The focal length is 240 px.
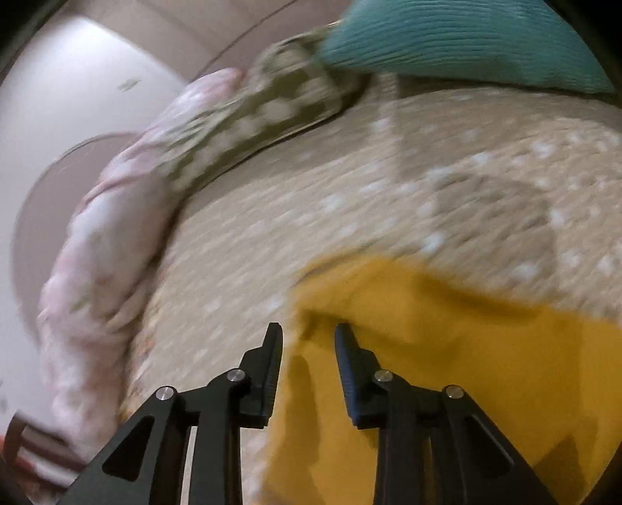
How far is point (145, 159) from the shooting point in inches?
15.99

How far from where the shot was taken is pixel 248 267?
23.6cm

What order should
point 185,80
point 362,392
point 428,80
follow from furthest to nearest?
point 185,80, point 428,80, point 362,392

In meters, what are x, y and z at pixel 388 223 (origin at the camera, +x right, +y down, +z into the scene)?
(0.058, -0.031, 0.159)

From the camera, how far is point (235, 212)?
0.981 ft

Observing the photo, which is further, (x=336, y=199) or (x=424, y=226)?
(x=336, y=199)

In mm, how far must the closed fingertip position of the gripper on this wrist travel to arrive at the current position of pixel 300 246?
91

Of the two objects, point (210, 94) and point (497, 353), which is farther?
point (210, 94)

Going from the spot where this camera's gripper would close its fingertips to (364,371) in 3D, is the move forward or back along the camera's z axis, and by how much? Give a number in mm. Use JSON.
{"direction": "back", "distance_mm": 51}

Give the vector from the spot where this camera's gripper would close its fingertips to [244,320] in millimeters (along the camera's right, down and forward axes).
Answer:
(-58, 12, 79)

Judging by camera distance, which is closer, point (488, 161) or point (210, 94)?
point (488, 161)

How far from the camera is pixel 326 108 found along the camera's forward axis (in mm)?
231

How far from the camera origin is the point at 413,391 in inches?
2.56

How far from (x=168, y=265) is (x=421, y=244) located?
419mm

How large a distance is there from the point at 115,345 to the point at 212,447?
55.7 centimetres

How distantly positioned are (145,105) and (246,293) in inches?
76.16

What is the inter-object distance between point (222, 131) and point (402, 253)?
0.290 m

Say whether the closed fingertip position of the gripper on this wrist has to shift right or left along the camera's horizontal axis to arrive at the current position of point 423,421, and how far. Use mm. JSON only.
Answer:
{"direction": "right", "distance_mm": 36}

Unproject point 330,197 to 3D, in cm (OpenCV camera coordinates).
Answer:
(2.0, -6.1, 20.3)

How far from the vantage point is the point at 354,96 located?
243 millimetres

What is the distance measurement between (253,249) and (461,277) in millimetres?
192

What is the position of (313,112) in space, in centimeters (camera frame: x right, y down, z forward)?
(0.8, -17.9, 23.6)

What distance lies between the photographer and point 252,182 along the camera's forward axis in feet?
0.990

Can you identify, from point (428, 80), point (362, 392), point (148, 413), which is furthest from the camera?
point (428, 80)

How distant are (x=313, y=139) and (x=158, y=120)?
24.07 inches

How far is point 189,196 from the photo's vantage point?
1.514 ft

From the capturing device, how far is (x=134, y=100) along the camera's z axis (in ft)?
3.536
